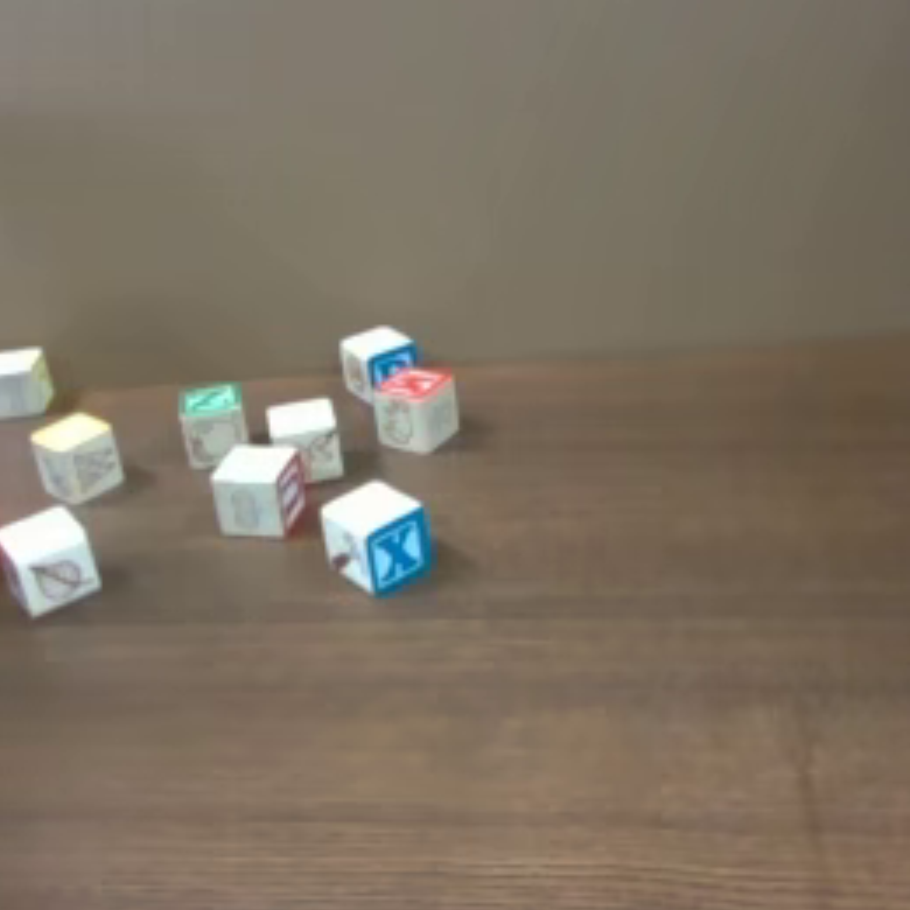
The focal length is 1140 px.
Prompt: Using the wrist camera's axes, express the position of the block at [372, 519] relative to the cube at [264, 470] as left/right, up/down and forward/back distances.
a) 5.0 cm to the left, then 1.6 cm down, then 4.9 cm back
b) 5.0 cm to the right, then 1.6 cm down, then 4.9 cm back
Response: b)

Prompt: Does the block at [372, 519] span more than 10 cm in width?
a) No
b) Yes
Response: a)

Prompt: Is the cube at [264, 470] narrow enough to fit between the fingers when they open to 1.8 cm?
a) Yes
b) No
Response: b)

